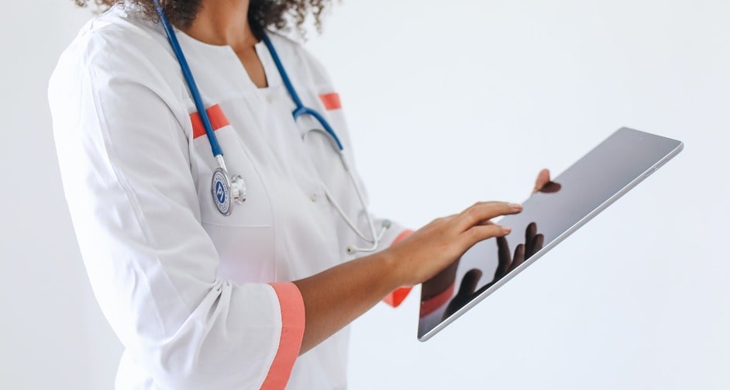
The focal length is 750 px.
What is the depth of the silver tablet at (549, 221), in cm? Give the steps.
Endpoints: (416, 334), (676, 139)
Real span ≈ 38.7 cm
Span in the image = √((676 − 416)² + (334 − 139)²) = 325 px
Depth = focal length × real span ÷ span in the image = 750 × 38.7 ÷ 325 = 89.3 cm
